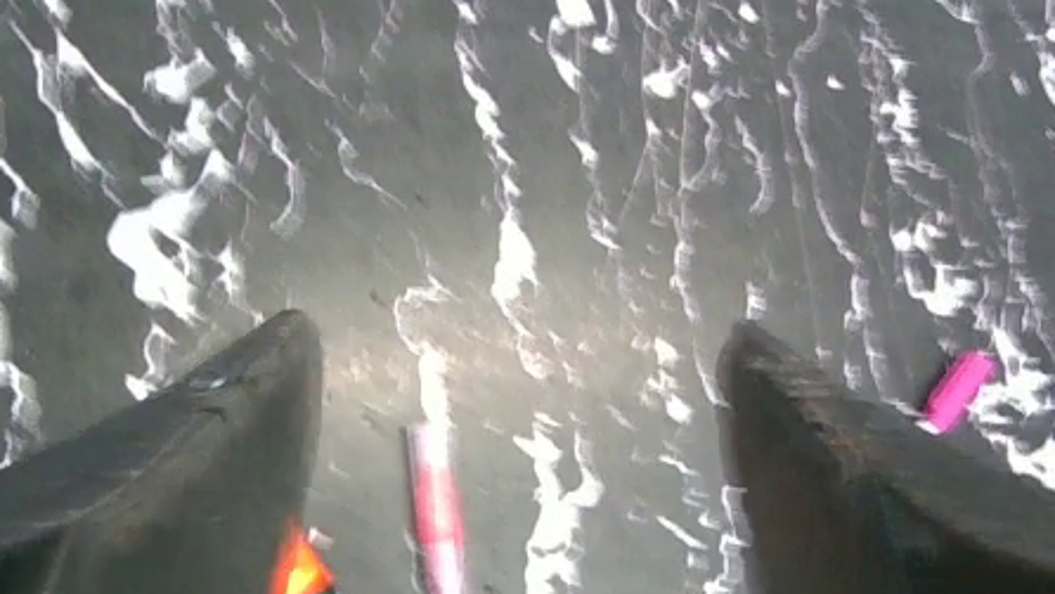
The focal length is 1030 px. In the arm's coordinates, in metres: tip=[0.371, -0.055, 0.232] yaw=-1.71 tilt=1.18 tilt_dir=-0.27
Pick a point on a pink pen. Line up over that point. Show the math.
Pink pen: pixel (956, 391)
Going straight down, the gripper lands at: (328, 433)
Gap right in the picture ≈ 0.254 m
Gap up in the picture ≈ 0.023 m
Picture right, in the arm's axes = (cos(yaw), sin(yaw)) = (cos(-1.71), sin(-1.71)) = (-0.139, -0.990)
Picture up, in the arm's axes = (-sin(yaw), cos(yaw)) = (0.990, -0.139)
Move = gap right * picture right + gap up * picture up = 0.254 * (-0.139, -0.990) + 0.023 * (0.990, -0.139) = (-0.013, -0.255) m
Goal = tip + move = (0.371, -0.055) + (-0.013, -0.255) = (0.358, -0.310) m
Distance to move = sqrt((-0.013)^2 + (-0.255)^2) = 0.255 m
Lined up already (within 0.02 m)? 0.255 >= 0.02, so no
